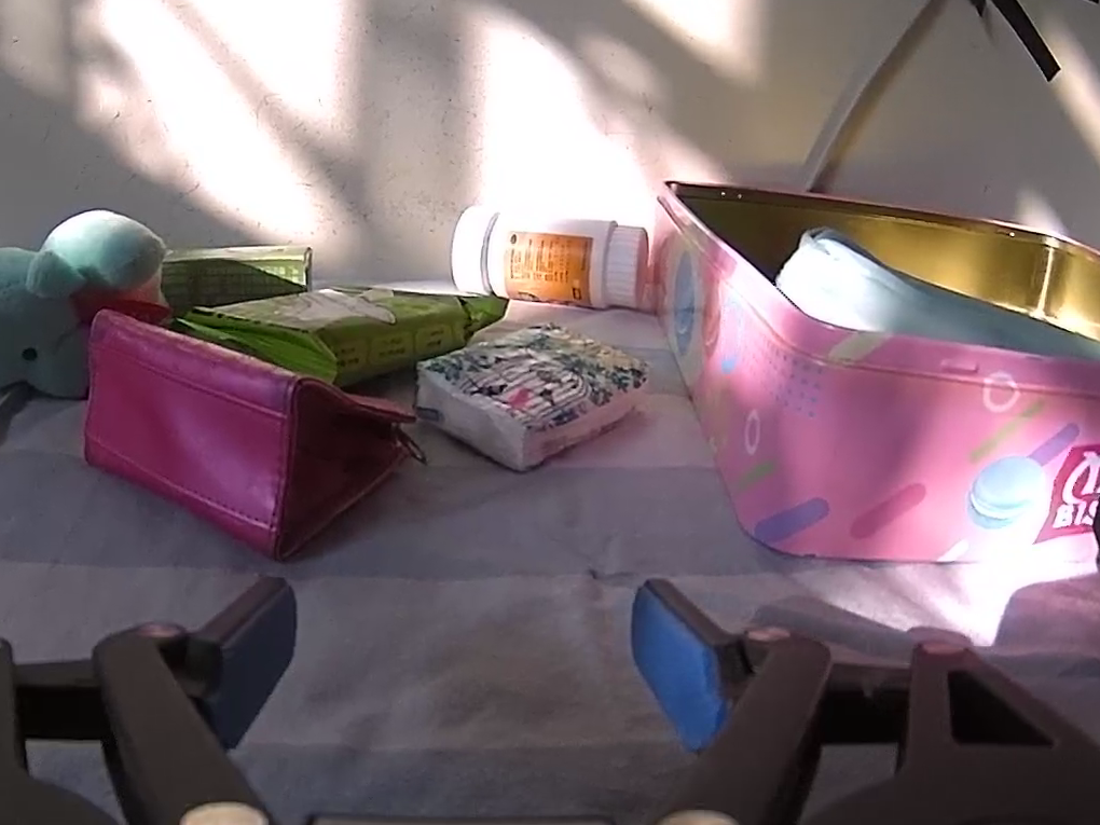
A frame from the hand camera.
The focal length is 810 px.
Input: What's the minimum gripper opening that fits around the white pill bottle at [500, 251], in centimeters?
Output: 4.6 cm
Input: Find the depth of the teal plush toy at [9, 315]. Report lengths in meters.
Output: 0.275 m
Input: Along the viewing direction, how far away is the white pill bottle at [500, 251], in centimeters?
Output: 43.8 cm
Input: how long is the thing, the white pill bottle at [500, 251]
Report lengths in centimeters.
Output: 10.9 cm
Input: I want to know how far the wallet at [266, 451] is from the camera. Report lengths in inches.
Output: 8.4 in
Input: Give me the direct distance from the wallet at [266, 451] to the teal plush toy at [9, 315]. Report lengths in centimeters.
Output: 14.6 cm
